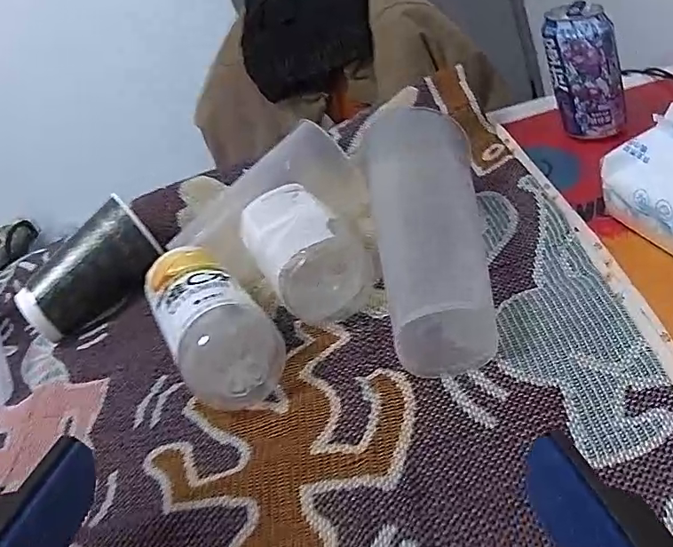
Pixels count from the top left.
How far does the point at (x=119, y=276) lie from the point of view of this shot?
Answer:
about 0.459 m
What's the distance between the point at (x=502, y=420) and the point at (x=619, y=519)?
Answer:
about 0.186 m
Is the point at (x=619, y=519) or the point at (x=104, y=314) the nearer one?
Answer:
the point at (x=619, y=519)
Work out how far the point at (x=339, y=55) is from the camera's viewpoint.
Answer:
about 0.913 m
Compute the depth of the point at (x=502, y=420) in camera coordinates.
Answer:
about 0.257 m
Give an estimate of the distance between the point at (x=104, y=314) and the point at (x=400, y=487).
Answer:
about 0.345 m
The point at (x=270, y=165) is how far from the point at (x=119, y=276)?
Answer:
about 0.168 m
